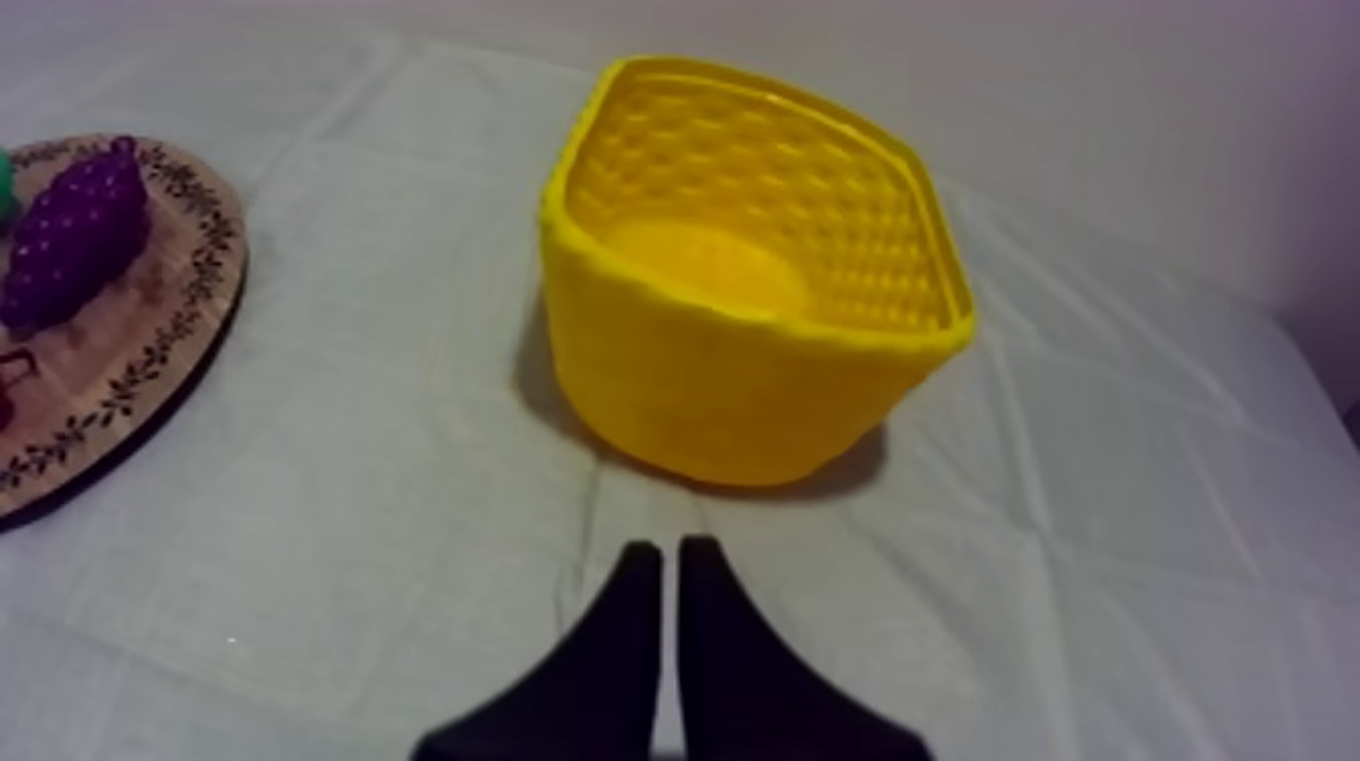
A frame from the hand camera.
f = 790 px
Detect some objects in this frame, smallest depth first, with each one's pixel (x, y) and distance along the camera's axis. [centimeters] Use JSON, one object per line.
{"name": "round decorated plate", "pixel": [104, 377], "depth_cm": 27.8}
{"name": "purple toy grapes", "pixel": [92, 221], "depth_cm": 29.2}
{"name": "yellow plastic basket", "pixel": [745, 274], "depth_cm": 45.9}

